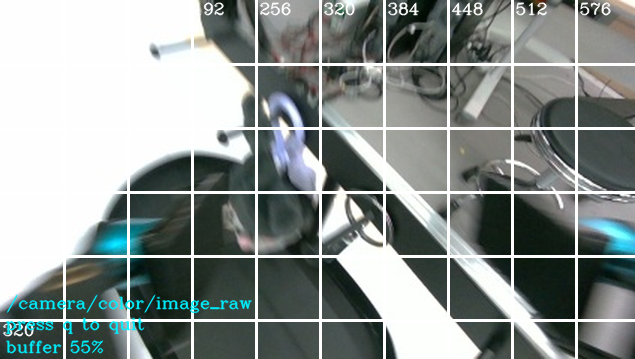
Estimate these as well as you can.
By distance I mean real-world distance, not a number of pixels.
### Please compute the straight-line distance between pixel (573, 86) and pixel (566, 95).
Straight-line distance, pixel (573, 86) to pixel (566, 95): 0.13 metres.

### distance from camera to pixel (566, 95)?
From the lens, pixel (566, 95) is about 1.74 metres away.

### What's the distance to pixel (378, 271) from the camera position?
Seen from the camera, pixel (378, 271) lies at a depth of 0.32 metres.

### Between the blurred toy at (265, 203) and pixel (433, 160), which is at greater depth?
Between the blurred toy at (265, 203) and pixel (433, 160), the more distant from the lens is pixel (433, 160).

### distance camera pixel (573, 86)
From the viewpoint of this photo, pixel (573, 86) is 1.81 metres away.

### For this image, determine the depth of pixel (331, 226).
Along the camera's viewing axis, pixel (331, 226) is 0.34 metres out.

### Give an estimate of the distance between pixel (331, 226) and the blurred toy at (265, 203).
The straight-line distance between pixel (331, 226) and the blurred toy at (265, 203) is 0.15 metres.

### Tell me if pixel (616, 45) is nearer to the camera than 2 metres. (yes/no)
Yes.

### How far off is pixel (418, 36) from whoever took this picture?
Measured from the camera, pixel (418, 36) is 1.55 metres away.

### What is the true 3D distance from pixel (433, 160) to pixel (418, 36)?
The direct distance between pixel (433, 160) and pixel (418, 36) works out to 0.65 metres.

